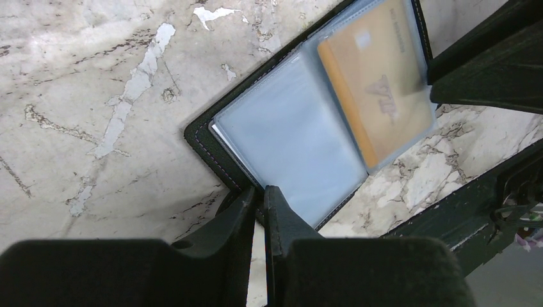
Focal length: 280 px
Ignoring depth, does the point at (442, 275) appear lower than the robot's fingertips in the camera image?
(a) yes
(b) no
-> (a) yes
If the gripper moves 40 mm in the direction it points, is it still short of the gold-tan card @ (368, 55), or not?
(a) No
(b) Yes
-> (b) Yes
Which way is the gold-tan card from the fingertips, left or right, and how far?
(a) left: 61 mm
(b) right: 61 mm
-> (b) right: 61 mm
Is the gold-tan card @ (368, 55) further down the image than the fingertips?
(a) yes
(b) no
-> (b) no
